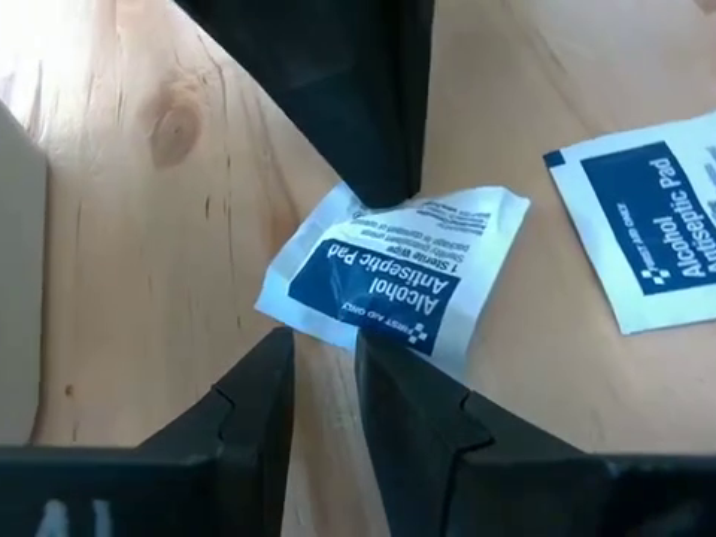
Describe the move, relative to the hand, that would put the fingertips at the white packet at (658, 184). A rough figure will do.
76 mm to the right, 37 mm up, 15 mm forward

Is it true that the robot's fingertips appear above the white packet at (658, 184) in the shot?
no

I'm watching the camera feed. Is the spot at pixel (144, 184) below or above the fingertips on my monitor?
above

